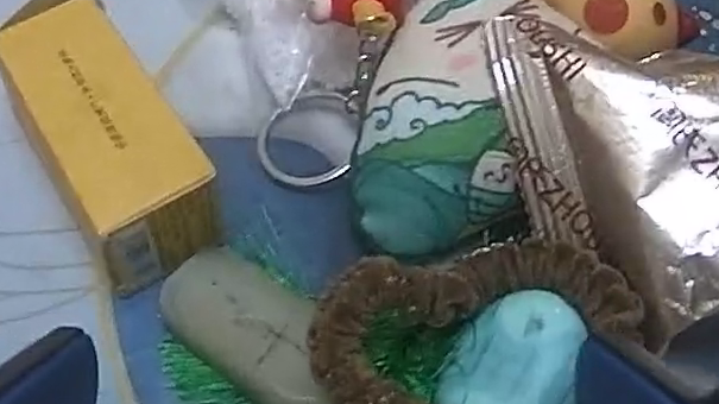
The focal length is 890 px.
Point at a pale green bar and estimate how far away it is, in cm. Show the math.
Location: (244, 335)
Opposite edges: (231, 380), (303, 295)
Apparent size = √((303 - 231)² + (380 - 295)²) = 111 px
Actual size ≈ 2.5 cm
Depth = focal length · actual size / apparent size = 890 · 2.5 / 111 = 20.0 cm
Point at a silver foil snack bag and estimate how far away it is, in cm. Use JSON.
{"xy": [695, 157], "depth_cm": 18.4}
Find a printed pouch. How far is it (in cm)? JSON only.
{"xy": [434, 133], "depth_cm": 20.4}
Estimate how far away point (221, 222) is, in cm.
20.8
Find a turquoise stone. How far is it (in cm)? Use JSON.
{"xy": [511, 377], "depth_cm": 17.8}
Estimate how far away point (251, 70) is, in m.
0.252
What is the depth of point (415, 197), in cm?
20.5
